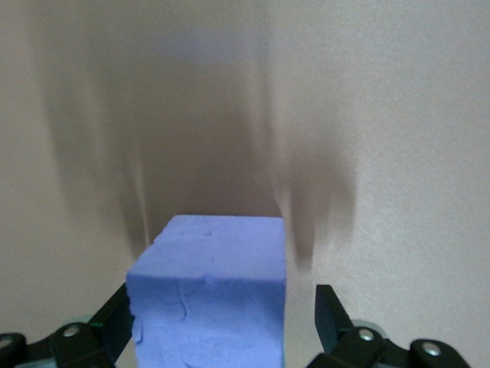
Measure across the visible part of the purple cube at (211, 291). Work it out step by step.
Physical size: about 6.0 cm
Edge pixels: (127, 291), (285, 291)
Size in the image = 285 - 127 = 158 px
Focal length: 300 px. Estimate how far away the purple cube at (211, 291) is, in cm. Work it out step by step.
Depth = focal length * physical size / size in the image = 300 * 6.0 / 158 = 11.4 cm
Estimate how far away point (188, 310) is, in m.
0.111
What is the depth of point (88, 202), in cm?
17.0
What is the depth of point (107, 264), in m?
0.181
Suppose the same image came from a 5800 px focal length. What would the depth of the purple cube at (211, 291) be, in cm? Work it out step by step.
Depth = focal length * physical size / size in the image = 5800 * 6.0 / 158 = 220.3 cm
